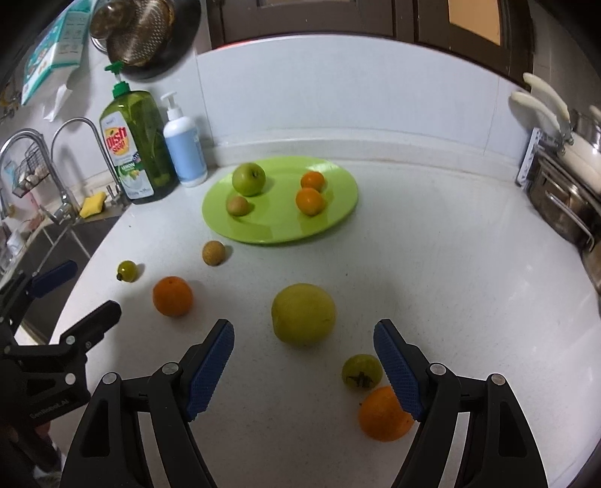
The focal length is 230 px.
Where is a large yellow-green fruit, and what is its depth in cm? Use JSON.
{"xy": [303, 314], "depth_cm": 15.9}
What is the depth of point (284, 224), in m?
0.280
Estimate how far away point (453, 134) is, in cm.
35.2
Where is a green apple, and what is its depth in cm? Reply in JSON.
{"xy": [249, 179], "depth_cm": 30.6}
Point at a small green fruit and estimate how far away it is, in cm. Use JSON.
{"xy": [127, 270], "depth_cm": 22.8}
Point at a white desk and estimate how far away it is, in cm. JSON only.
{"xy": [432, 282], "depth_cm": 21.8}
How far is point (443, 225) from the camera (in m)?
0.278
